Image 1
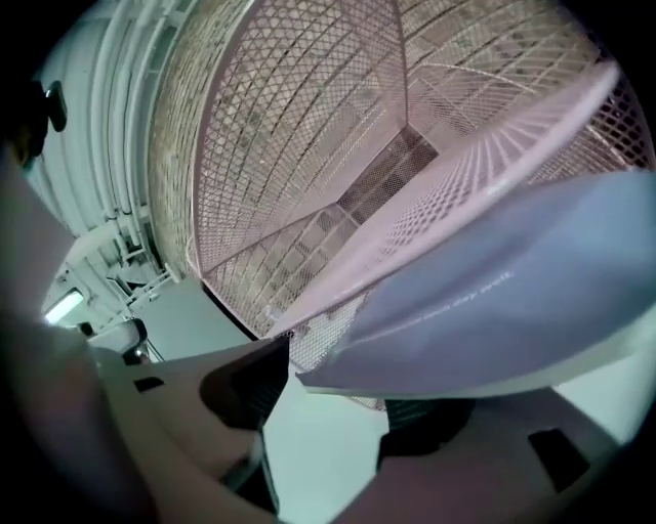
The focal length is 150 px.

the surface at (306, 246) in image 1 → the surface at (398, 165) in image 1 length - 31.9 cm
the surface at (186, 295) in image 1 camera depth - 80.4 cm
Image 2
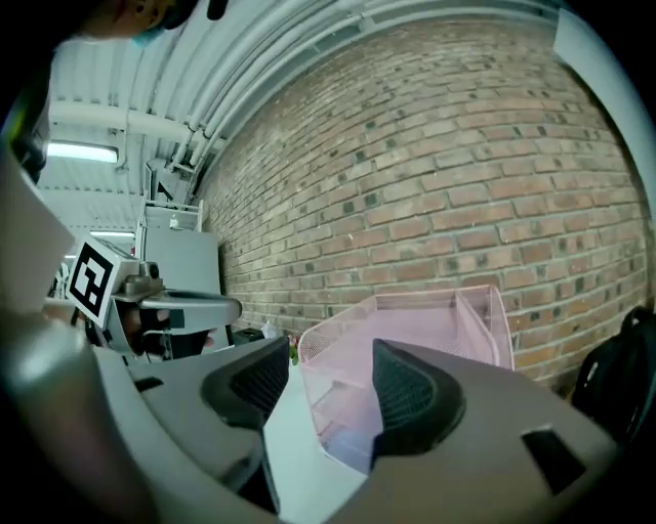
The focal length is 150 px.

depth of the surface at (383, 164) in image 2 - 43.1 cm
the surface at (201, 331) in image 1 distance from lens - 75.6 cm
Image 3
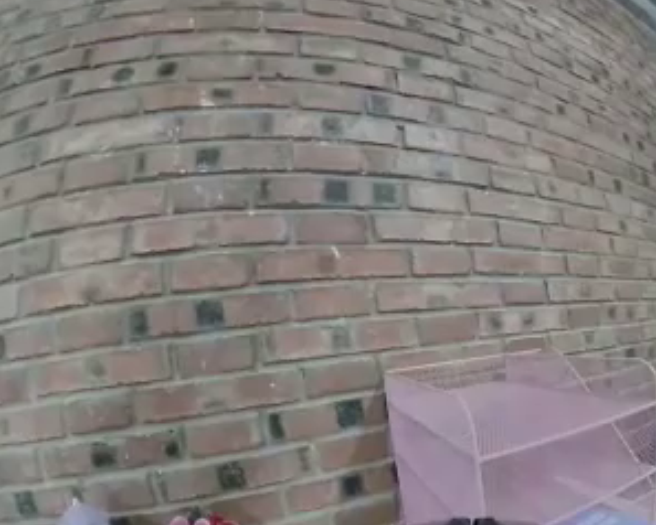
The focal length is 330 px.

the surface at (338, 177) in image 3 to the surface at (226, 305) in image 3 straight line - 26.1 cm
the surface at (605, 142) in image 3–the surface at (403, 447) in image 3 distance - 93.1 cm
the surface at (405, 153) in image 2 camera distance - 39.2 cm
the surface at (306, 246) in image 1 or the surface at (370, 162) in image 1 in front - the surface at (370, 162) in image 1
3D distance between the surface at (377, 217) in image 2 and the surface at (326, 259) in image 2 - 22.6 cm
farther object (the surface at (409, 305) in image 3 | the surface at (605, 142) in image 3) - the surface at (605, 142) in image 3
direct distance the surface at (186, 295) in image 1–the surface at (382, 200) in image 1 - 123.0 cm
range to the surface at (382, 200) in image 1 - 31.4 cm
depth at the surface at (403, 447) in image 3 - 41.7 cm
